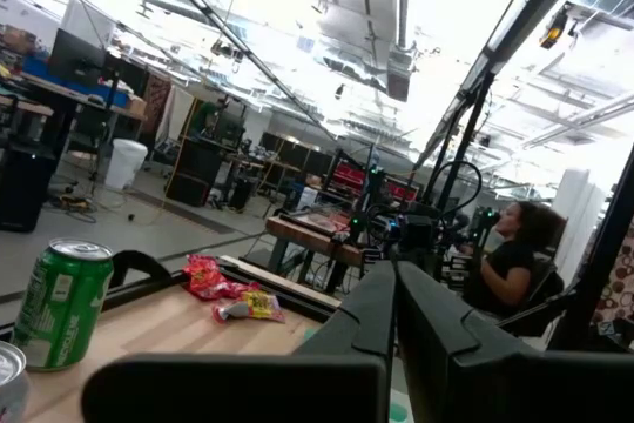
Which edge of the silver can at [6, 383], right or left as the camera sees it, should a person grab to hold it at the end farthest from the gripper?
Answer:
left
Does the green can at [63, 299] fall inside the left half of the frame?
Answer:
yes
